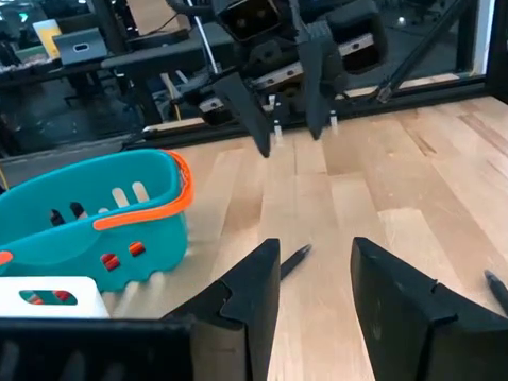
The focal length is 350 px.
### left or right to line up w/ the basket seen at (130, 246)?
Left.

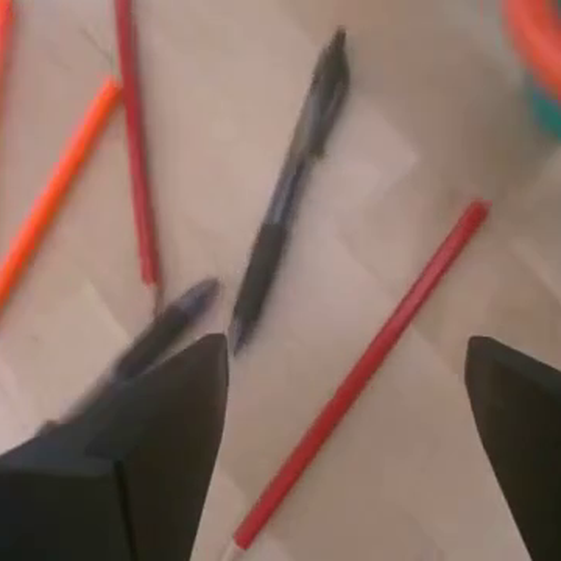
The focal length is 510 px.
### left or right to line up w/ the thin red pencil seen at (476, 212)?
Right.

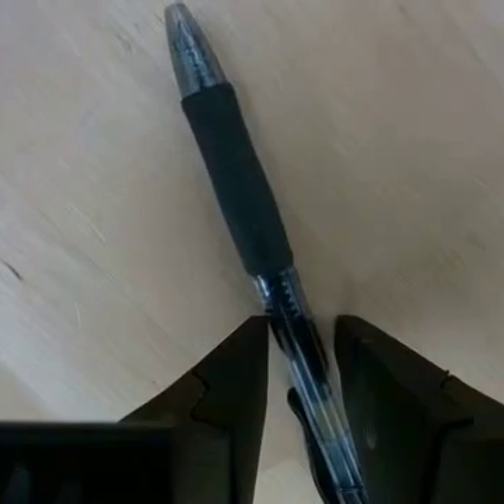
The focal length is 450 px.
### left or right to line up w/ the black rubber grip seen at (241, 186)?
Left.

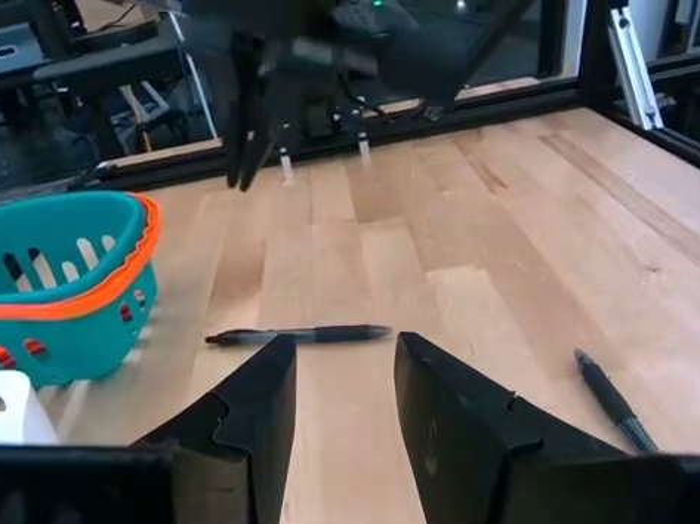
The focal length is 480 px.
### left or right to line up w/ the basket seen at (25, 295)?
Left.

